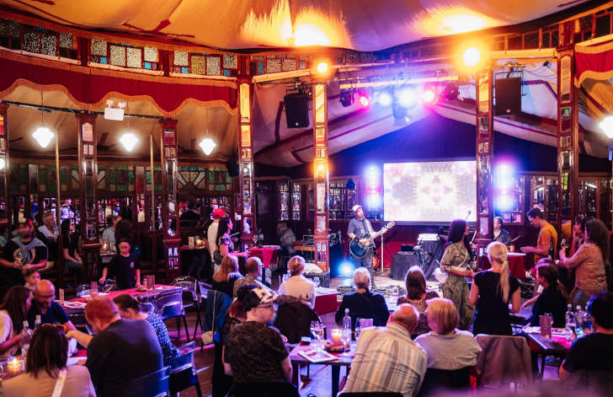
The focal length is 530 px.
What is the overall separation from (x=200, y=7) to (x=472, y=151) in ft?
26.6

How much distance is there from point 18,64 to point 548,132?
35.3 ft

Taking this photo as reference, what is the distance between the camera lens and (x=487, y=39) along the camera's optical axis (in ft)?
28.5

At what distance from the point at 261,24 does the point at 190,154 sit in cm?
544

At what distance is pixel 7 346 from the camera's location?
399cm

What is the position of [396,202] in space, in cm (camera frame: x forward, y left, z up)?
(1370, -231, -11)

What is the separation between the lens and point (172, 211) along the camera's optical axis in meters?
10.9

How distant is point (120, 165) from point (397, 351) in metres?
10.9

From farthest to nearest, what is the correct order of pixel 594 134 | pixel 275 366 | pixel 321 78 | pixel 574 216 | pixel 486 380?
pixel 594 134 → pixel 321 78 → pixel 574 216 → pixel 486 380 → pixel 275 366

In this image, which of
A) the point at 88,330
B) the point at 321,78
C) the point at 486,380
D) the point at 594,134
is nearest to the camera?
the point at 486,380

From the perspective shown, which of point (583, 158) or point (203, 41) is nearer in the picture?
point (203, 41)

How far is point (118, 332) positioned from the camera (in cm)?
337

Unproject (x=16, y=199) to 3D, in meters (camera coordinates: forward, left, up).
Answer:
(11.12, 6.17, -0.02)

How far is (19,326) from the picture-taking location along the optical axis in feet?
14.0

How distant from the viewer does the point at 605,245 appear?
18.3 feet

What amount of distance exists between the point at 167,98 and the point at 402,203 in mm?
6750

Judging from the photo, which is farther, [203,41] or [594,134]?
[594,134]

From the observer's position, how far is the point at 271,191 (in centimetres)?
1537

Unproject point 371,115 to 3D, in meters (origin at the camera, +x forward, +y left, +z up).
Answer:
(13.07, -1.61, 2.03)

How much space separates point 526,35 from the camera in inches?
330

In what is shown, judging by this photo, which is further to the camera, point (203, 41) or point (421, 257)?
point (421, 257)

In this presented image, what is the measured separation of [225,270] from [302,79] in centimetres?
562

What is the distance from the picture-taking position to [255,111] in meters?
11.5
